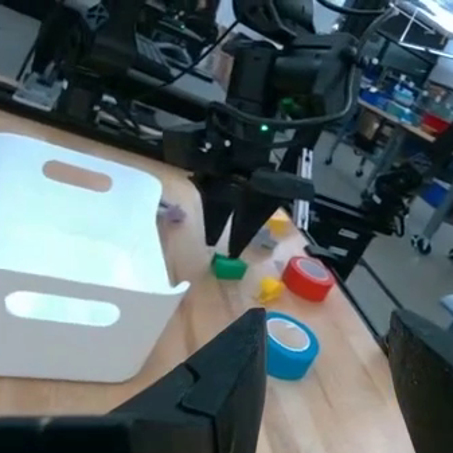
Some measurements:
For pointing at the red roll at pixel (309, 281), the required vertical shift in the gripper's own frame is down.
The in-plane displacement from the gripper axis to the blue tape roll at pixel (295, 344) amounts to 0.1 in left and 6.1 in down.
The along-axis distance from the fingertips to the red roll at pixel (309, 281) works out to 14.6 in.
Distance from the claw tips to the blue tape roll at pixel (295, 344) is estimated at 11.0 in.
